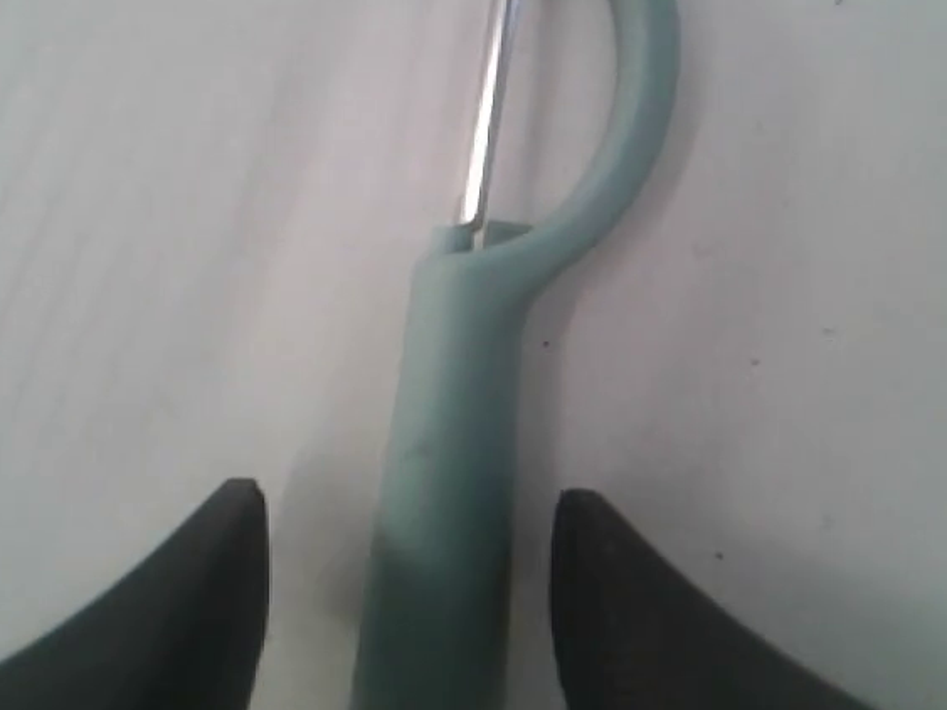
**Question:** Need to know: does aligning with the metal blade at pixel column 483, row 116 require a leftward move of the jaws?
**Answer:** no

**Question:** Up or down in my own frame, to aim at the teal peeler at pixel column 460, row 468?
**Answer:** up

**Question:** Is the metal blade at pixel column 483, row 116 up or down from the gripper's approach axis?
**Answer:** up

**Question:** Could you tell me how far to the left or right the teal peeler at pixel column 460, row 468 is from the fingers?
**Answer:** right: 7 mm

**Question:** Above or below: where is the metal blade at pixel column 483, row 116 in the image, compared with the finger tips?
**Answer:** above

